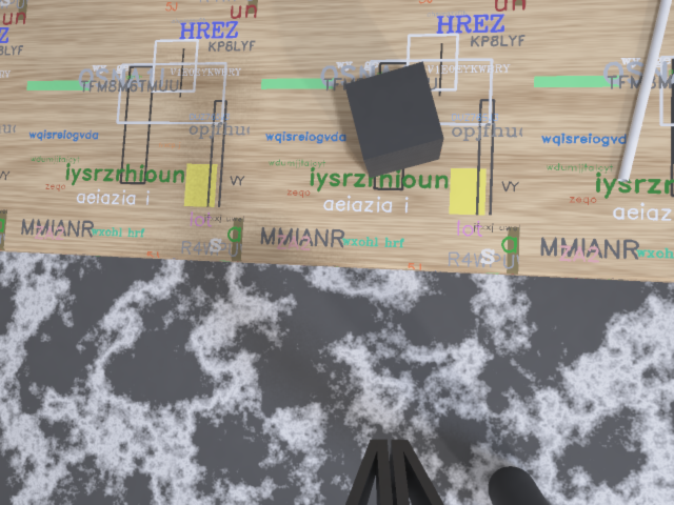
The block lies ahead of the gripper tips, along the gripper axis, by 10 inches.
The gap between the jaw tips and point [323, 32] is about 14 inches.
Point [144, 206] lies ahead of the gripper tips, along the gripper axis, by 11 inches.
